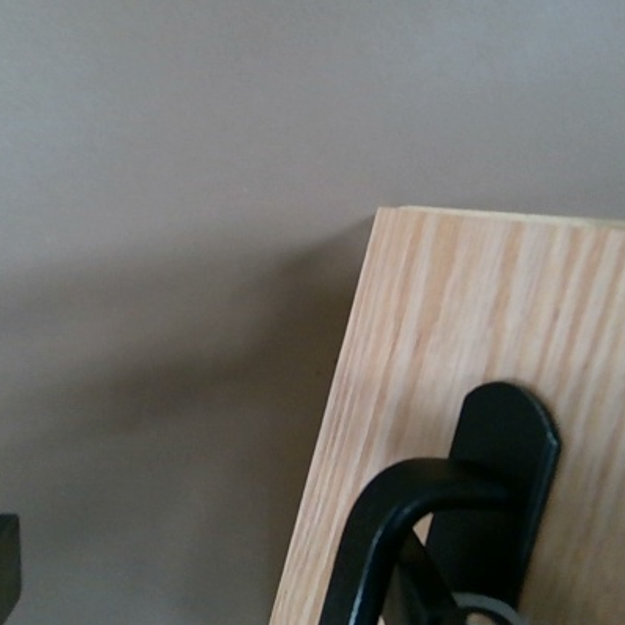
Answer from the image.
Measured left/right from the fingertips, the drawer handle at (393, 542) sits five centimetres to the right.
